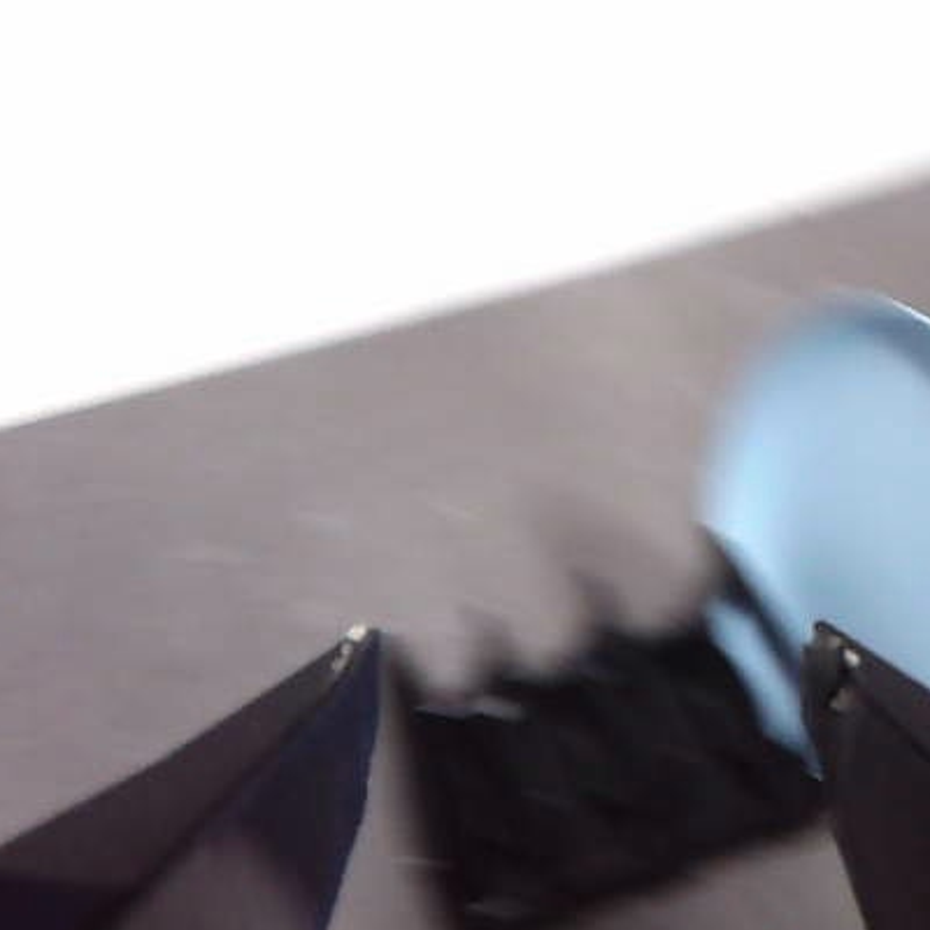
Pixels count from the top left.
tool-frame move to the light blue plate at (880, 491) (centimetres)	12.9 right, then 11.4 down, then 32.6 forward
